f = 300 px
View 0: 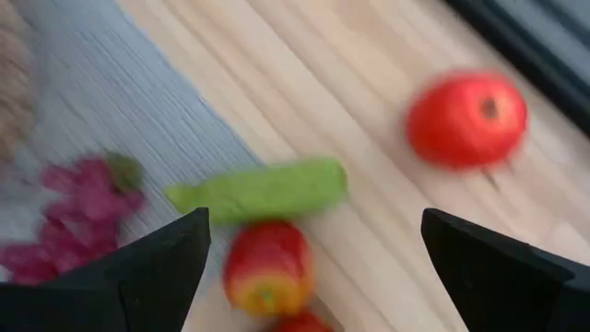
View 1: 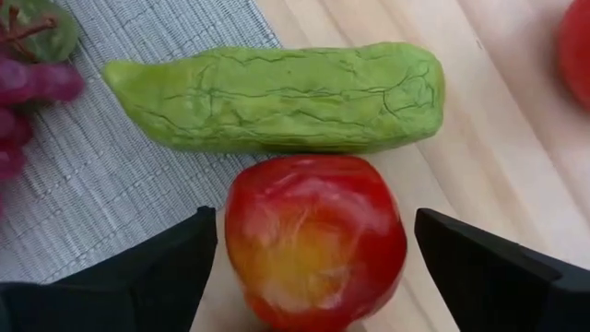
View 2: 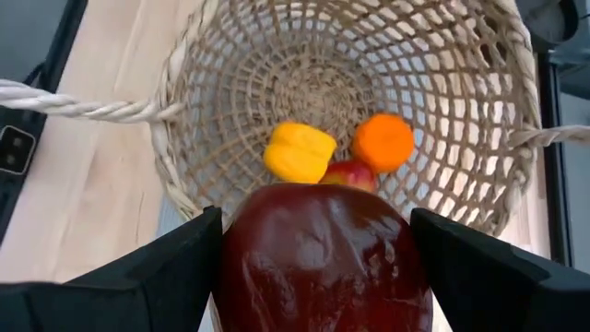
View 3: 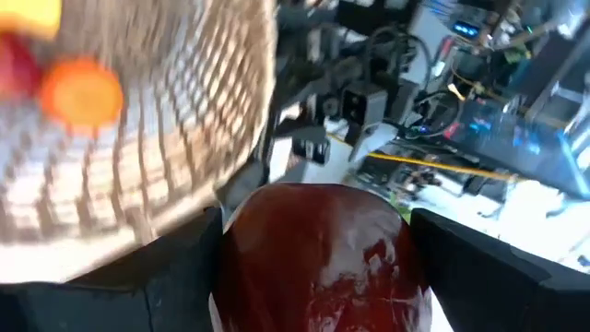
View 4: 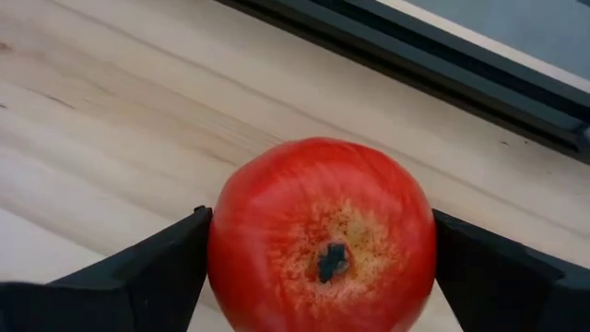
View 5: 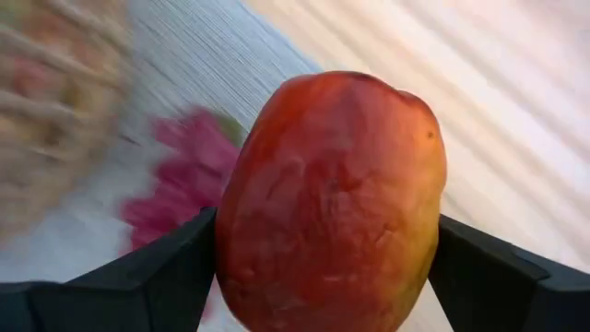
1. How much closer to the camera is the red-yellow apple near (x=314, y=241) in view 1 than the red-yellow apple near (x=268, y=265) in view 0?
3.6 inches
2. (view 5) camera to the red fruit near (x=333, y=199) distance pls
3.0 inches
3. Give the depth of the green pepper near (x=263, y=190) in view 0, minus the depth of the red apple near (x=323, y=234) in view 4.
4.9 inches
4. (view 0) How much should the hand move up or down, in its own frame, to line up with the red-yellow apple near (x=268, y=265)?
2.4 inches down
